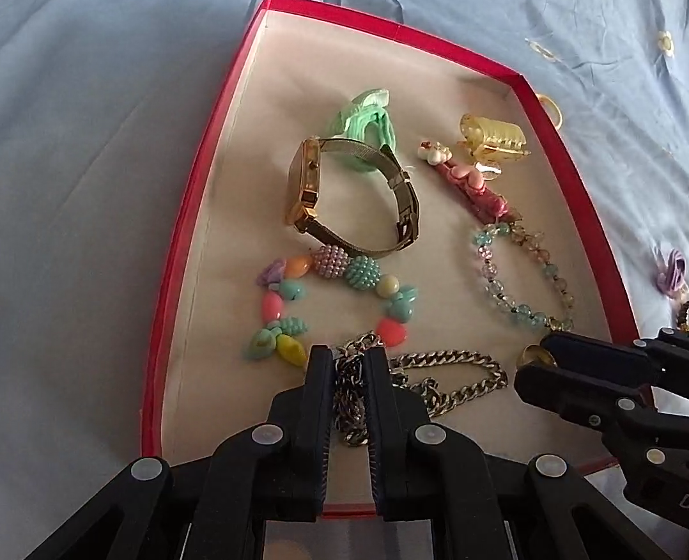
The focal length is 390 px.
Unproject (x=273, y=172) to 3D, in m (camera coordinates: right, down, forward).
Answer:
(-0.033, -0.049, 0.175)

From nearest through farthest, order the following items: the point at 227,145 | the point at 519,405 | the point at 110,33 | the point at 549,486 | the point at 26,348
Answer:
the point at 549,486, the point at 26,348, the point at 519,405, the point at 227,145, the point at 110,33

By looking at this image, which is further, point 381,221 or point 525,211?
point 525,211

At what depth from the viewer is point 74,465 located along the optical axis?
0.10m

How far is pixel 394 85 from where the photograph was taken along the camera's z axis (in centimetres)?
23.9

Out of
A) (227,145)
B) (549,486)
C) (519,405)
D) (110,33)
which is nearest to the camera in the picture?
(549,486)

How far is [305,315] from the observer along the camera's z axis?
14.6 centimetres

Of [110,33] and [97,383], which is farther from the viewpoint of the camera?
[110,33]

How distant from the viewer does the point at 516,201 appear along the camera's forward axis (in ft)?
0.72

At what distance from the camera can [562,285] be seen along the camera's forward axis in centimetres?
19.2

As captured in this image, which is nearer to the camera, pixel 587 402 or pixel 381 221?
pixel 587 402

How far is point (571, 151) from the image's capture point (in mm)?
283

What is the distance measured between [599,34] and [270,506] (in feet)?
2.12

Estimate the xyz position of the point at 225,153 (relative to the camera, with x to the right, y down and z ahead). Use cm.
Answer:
(-5.5, -5.8, 17.1)

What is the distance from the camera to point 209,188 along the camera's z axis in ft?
0.51

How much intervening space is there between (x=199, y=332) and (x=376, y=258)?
7.9cm

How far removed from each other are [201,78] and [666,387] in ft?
0.96

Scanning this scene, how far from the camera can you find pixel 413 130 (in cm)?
22.2

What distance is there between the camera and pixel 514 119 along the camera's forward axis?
267 millimetres

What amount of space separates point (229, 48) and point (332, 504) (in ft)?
0.87

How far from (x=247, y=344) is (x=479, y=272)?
0.11m

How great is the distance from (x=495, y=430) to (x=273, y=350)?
0.310 ft

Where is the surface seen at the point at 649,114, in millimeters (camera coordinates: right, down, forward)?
(451, -235, 413)
